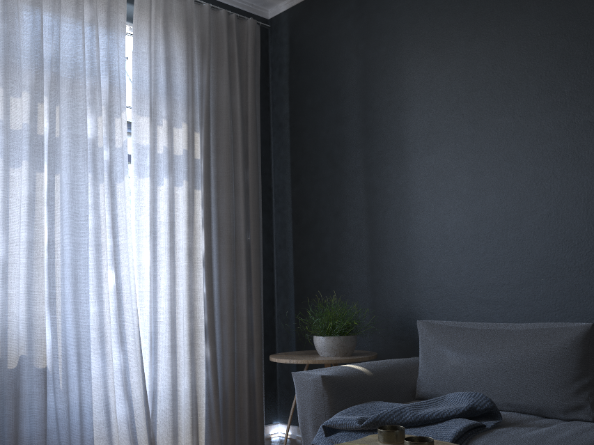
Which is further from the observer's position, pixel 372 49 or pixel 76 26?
pixel 372 49

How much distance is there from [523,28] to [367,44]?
102 centimetres

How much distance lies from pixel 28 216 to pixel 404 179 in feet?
6.59

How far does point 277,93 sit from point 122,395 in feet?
7.56

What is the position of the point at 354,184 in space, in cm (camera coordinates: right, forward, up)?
(35, 381, 23)

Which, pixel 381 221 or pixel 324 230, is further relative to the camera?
pixel 324 230

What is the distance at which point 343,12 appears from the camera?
3.97m

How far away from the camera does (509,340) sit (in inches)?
104

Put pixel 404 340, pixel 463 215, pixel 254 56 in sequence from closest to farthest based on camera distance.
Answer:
pixel 463 215, pixel 404 340, pixel 254 56

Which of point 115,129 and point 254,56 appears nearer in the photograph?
point 115,129

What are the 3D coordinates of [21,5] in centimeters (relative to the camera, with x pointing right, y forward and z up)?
(-139, 313, 110)

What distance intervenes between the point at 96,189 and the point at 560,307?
2.36m

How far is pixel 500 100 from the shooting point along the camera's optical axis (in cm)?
312

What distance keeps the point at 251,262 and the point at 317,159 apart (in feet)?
2.65

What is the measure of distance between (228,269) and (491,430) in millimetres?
1950

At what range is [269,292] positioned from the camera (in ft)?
14.0

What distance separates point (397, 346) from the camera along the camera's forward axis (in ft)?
11.5

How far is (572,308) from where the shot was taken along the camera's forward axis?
2791 mm

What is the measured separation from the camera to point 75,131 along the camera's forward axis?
3.21 m

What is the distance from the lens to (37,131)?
306 centimetres

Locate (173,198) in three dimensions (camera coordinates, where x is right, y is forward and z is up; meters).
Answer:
(-0.71, 3.57, 0.14)

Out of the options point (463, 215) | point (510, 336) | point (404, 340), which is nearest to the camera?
point (510, 336)

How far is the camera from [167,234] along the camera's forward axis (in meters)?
3.56
